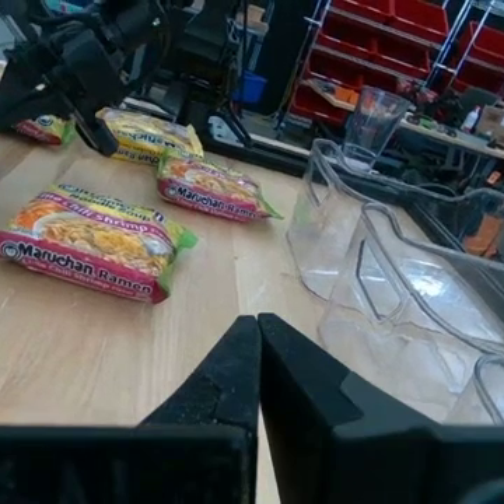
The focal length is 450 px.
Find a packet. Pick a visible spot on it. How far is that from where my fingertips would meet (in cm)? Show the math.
Where the fingertips would meet: pixel (252, 332), depth ≈ 10.9 cm
Packet: pixel (81, 237), depth ≈ 32.2 cm
Ahead = object depth − fingertip depth = 32.2 − 10.9 = 21.3 cm
Right of the fingertips ≈ -10.1 cm
Down from the fingertips ≈ -3.2 cm
Distance = √(ahead² + right² + down²) = √(21.3² + (-10.1)² + (-3.2)²) = 23.8 cm
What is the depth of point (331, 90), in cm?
311.0
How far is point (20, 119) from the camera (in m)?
0.414
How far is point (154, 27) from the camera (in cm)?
42.9
